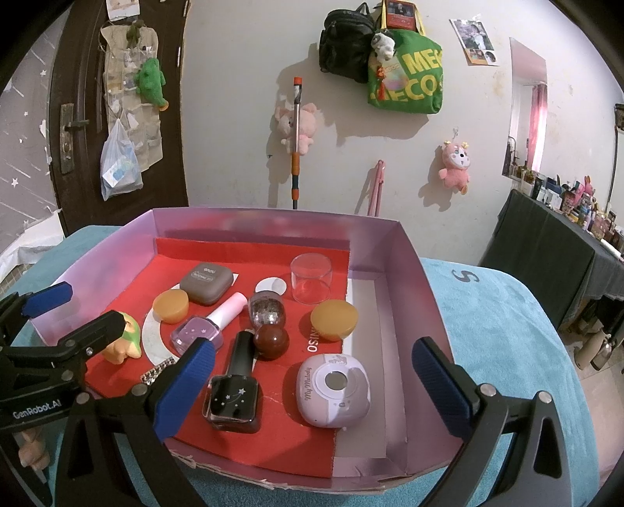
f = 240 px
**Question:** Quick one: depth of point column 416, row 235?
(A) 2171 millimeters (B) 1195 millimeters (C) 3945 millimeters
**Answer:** B

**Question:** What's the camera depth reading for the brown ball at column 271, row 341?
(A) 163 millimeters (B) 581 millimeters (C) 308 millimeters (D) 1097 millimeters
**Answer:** A

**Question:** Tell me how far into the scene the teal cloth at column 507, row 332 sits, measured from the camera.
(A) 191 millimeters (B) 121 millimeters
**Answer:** A

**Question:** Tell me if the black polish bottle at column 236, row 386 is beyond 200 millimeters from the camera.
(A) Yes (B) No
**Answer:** B

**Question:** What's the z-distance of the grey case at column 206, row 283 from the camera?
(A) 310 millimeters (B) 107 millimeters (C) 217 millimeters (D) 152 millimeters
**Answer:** C

